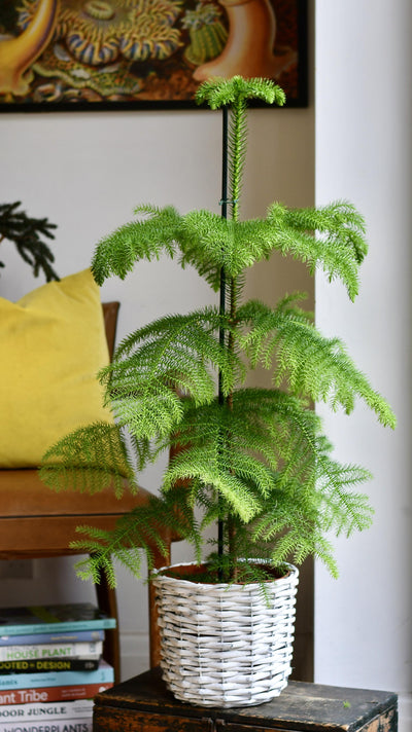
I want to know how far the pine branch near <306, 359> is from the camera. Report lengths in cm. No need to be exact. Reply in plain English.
The distance from the camera to the pine branch near <306, 359> is 192 cm.
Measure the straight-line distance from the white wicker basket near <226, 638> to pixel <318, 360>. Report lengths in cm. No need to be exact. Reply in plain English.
Between the white wicker basket near <226, 638> and pixel <318, 360>, the distance is 44 cm.
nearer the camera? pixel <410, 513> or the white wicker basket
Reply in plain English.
Looking at pixel <410, 513> and the white wicker basket, what sits nearer the lens is the white wicker basket.
